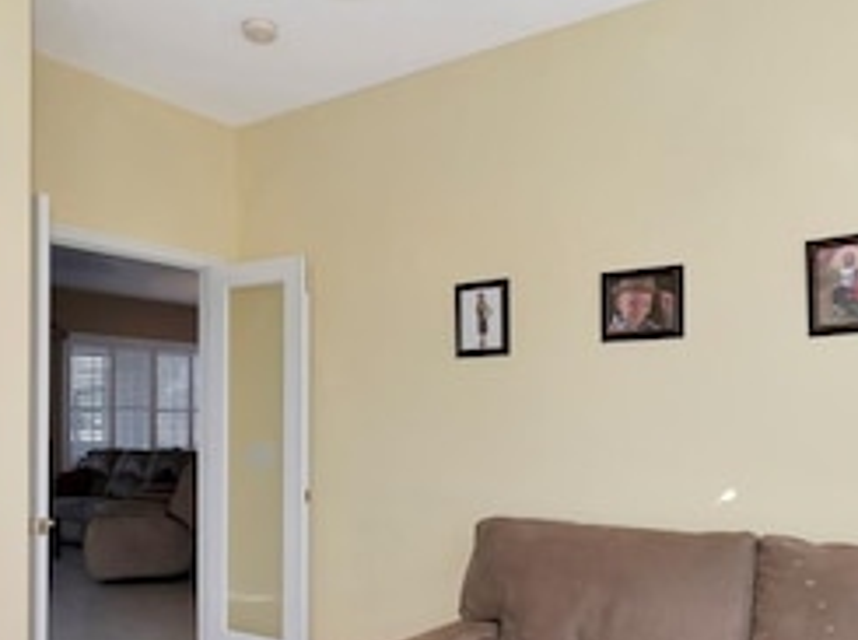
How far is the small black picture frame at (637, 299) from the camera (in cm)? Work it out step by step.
Edges: (600, 303), (683, 303)
Physical size ≈ 29.5 cm
Apparent size = 683 - 600 = 83 px
Focal length ≈ 830 px
Distance from the camera = focal length * physical size / apparent size = 830 * 29.5 / 83 = 295.0 cm
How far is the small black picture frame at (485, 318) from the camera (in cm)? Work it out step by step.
Edges: (481, 280), (481, 358)
Physical size ≈ 31.1 cm
Apparent size = 358 - 280 = 78 px
Distance from the camera = focal length * physical size / apparent size = 830 * 31.1 / 78 = 330.9 cm
